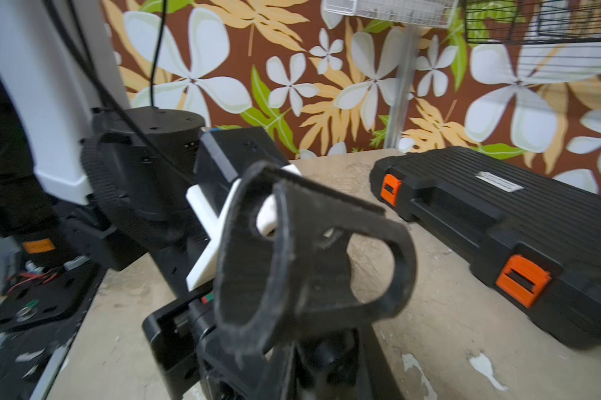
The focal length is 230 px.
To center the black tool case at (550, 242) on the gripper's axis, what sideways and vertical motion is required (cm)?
26.3 right, 6.9 down
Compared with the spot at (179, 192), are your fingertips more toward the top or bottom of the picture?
bottom
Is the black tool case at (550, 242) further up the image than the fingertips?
yes
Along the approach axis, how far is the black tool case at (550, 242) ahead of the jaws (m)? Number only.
0.154
